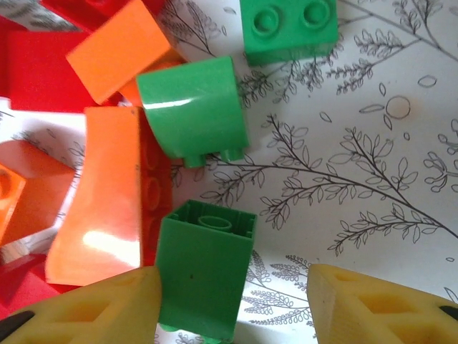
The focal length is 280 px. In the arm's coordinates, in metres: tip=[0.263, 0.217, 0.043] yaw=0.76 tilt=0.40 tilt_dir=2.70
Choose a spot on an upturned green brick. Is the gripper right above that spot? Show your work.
Upturned green brick: at (204, 275)
Going straight down, the gripper lands at: (234, 278)
Gap right in the picture ≈ -0.009 m
Gap up in the picture ≈ 0.002 m
Picture right, in the arm's axes = (cos(yaw), sin(yaw)) = (cos(0.76), sin(0.76)) = (0.725, 0.689)
Picture up, in the arm's axes = (-sin(yaw), cos(yaw)) = (-0.689, 0.725)
Move = gap right × picture right + gap up × picture up = -0.009 × (0.725, 0.689) + 0.002 × (-0.689, 0.725) = (-0.008, -0.005) m
Goal = tip + move = (0.263, 0.217) + (-0.008, -0.005) = (0.255, 0.212) m
Length of the move = √((-0.008)² + (-0.005)²) = 0.009 m
Lined up (within 0.02 m)? 0.009 < 0.02, so yes
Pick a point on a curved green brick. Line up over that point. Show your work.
Curved green brick: at (194, 107)
Going straight down, the gripper lands at: (234, 278)
Gap right in the picture ≈ -0.012 m
Gap up in the picture ≈ 0.057 m
Picture right, in the arm's axes = (cos(yaw), sin(yaw)) = (cos(0.76), sin(0.76)) = (0.725, 0.689)
Picture up, in the arm's axes = (-sin(yaw), cos(yaw)) = (-0.689, 0.725)
Move = gap right × picture right + gap up × picture up = -0.012 × (0.725, 0.689) + 0.057 × (-0.689, 0.725) = (-0.048, 0.033) m
Goal = tip + move = (0.263, 0.217) + (-0.048, 0.033) = (0.215, 0.250) m
Length of the move = √((-0.048)² + 0.033²) = 0.058 m
Lined up before moving (within 0.02 m)? 0.058 ≥ 0.02, so no
